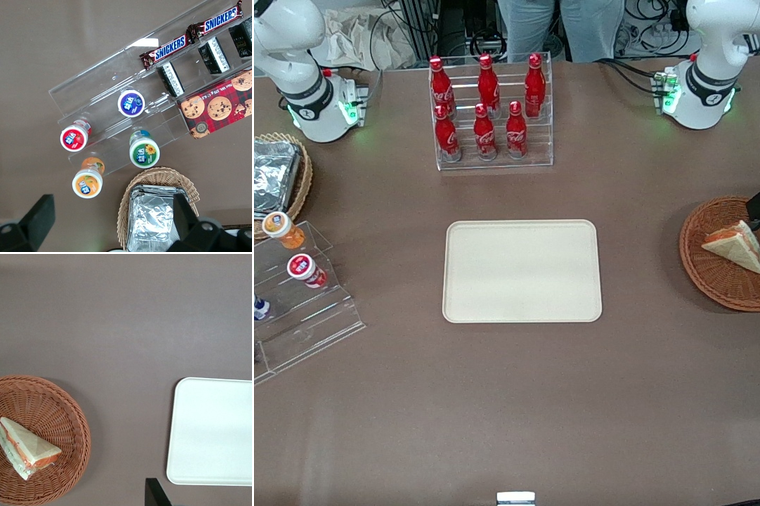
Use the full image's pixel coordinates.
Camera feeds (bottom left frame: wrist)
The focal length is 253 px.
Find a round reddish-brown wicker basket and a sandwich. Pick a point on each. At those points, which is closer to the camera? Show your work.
Round reddish-brown wicker basket: pixel (57, 407), depth ≈ 56.5 cm
Sandwich: pixel (26, 447), depth ≈ 48.4 cm
Compare the depths: 48.4 < 56.5
Closer: sandwich
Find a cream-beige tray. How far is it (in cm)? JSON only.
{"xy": [238, 431], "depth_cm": 61.1}
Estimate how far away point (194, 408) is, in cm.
59.6
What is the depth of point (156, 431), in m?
0.60
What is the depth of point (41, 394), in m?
0.56
